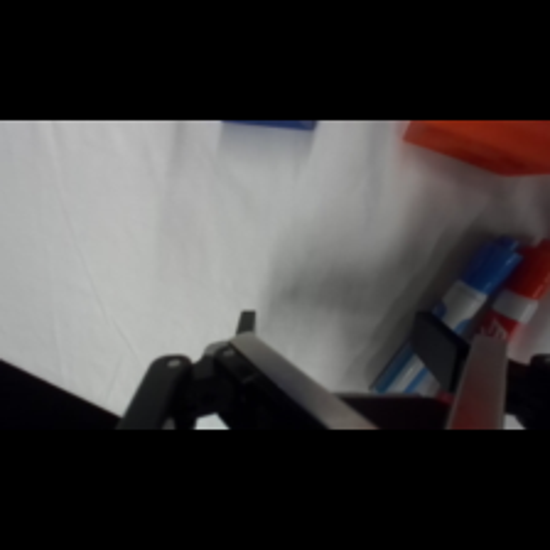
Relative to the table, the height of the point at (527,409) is 0.077 m.
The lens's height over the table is 0.178 m.
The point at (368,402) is 0.101 m above the table.
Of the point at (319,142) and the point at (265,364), the point at (265,364) is higher.
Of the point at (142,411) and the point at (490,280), the point at (142,411) is higher.
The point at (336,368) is 0.000 m above the table.
